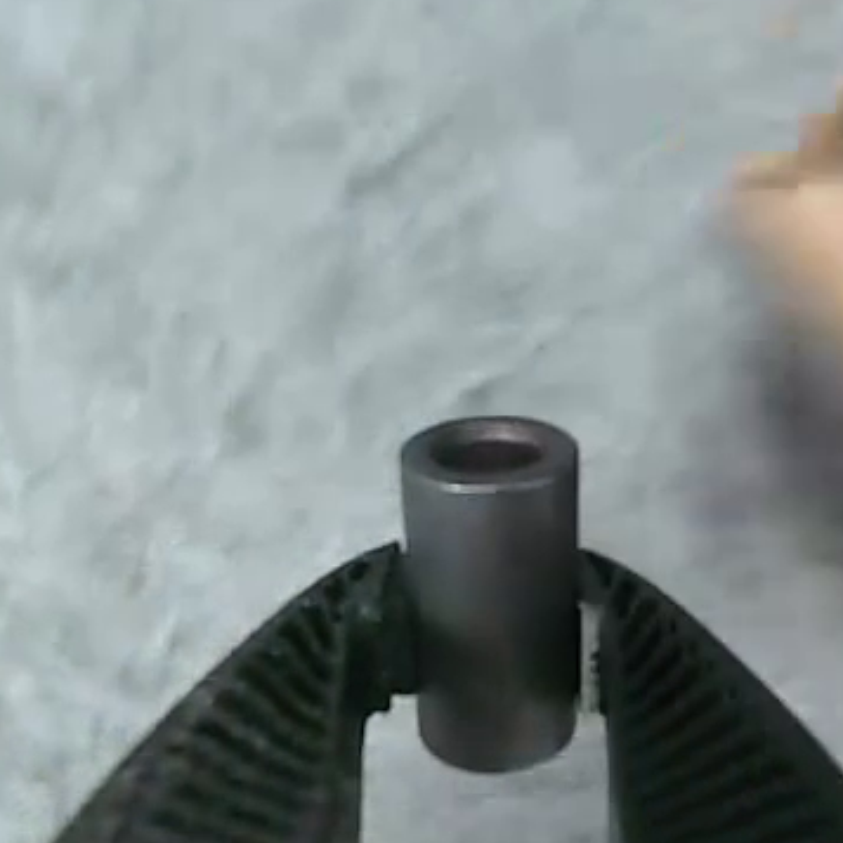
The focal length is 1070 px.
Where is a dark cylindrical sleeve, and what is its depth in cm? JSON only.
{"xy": [494, 527], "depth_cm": 11.6}
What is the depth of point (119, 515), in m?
0.163
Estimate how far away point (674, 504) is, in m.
0.165
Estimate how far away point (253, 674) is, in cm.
10.6
